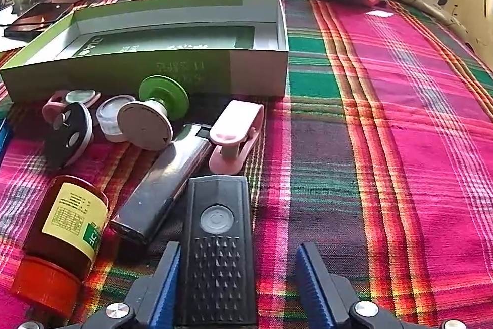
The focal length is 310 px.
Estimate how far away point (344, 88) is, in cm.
21.4
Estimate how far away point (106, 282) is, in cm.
11.8
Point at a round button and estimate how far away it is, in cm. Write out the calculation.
Position in the image: (217, 219)
Opposite edges: (202, 212), (230, 227)
Size in the image = √((230 − 202)² + (227 − 212)²) = 32 px
Actual size ≈ 1.2 cm
Distance from the camera = focal length × actual size / size in the image = 310 × 1.2 / 32 = 11.6 cm
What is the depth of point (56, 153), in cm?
16.0
